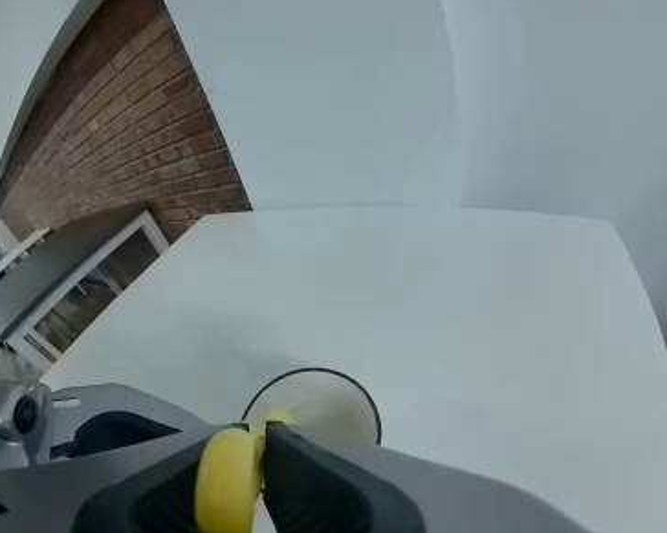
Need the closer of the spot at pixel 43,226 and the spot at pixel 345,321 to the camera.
the spot at pixel 345,321
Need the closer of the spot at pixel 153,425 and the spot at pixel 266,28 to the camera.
the spot at pixel 153,425
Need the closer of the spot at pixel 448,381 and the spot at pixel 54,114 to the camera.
the spot at pixel 448,381
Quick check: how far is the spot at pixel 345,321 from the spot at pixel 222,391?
15.1 cm
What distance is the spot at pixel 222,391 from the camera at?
25.4 cm
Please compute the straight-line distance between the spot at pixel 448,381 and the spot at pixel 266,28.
49.0 cm
